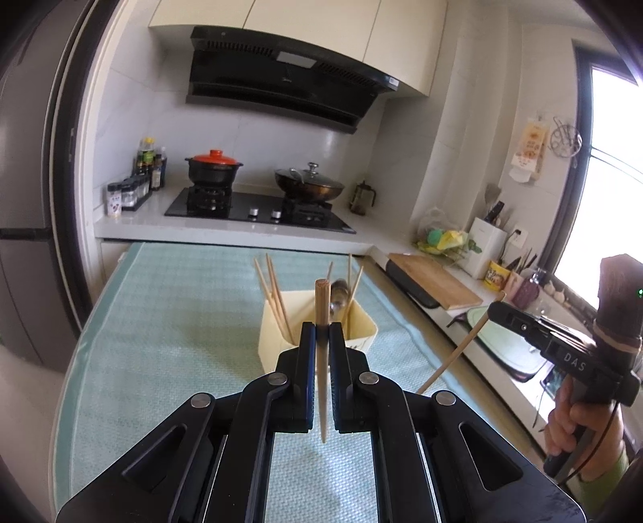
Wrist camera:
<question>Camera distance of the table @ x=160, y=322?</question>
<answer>approx. 41.4 centimeters</answer>
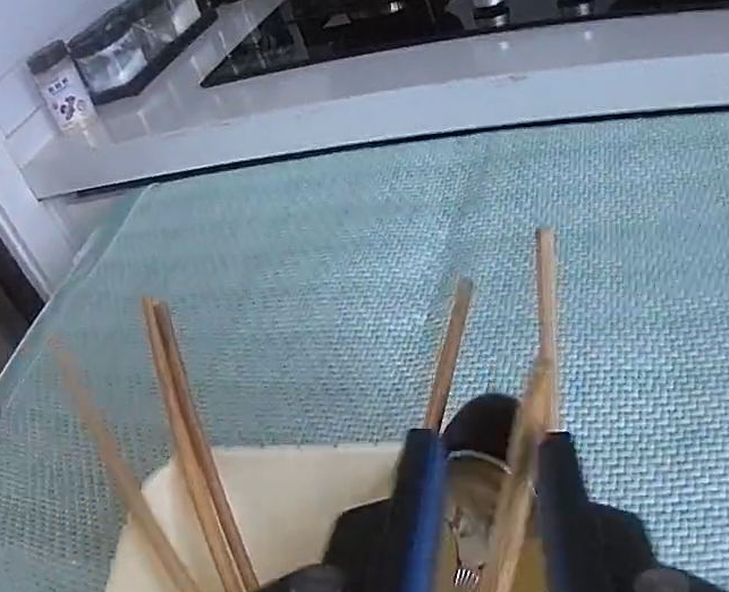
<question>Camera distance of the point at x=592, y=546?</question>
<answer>approx. 8.7 centimeters</answer>
